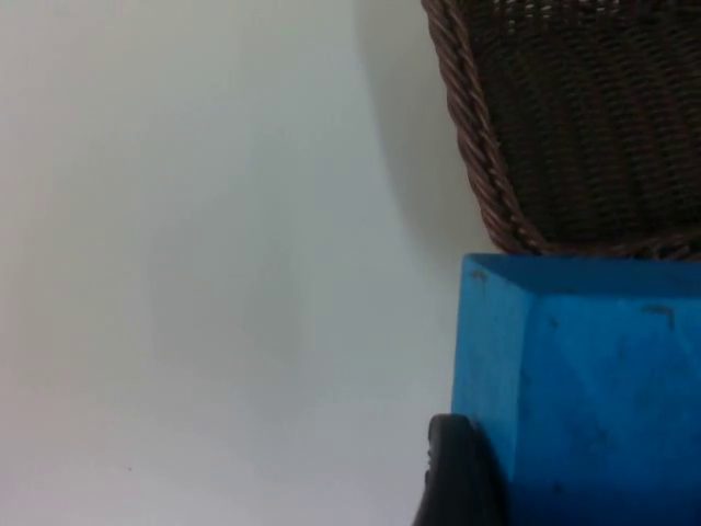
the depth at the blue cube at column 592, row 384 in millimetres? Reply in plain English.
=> The distance from the camera to the blue cube at column 592, row 384 is 95 millimeters.
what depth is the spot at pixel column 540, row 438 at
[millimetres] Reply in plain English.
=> Along the camera's viewing axis, the spot at pixel column 540, row 438 is 96 millimeters out.
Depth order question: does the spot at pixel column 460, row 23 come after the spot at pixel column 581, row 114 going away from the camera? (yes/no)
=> no
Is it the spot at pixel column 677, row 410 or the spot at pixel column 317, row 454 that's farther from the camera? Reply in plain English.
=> Measured from the camera, the farther of the spot at pixel column 677, row 410 and the spot at pixel column 317, row 454 is the spot at pixel column 317, row 454.
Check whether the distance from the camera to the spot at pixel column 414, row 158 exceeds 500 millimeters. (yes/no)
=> no
